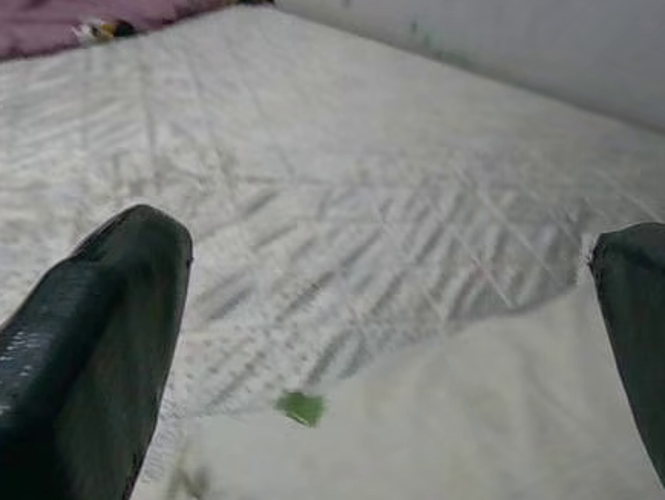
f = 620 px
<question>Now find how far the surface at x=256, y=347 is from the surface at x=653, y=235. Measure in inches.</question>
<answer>21.9 in</answer>
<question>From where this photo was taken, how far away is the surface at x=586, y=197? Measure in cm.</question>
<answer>100.6 cm</answer>
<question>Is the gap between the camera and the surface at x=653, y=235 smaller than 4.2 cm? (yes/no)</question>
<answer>no</answer>
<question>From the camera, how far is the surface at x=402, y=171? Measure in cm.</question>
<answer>97.8 cm</answer>
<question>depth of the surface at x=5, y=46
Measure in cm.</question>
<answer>110.6 cm</answer>
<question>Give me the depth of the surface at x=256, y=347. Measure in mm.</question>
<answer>627 mm</answer>
